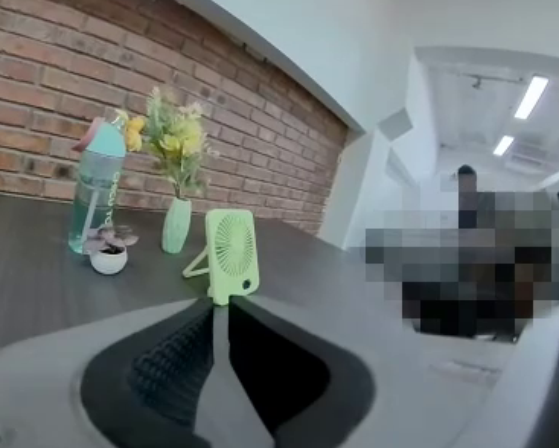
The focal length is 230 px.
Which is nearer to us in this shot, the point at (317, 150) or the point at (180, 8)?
the point at (180, 8)

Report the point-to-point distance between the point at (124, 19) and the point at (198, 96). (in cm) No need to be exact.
about 34 cm

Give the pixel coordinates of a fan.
(229, 253)

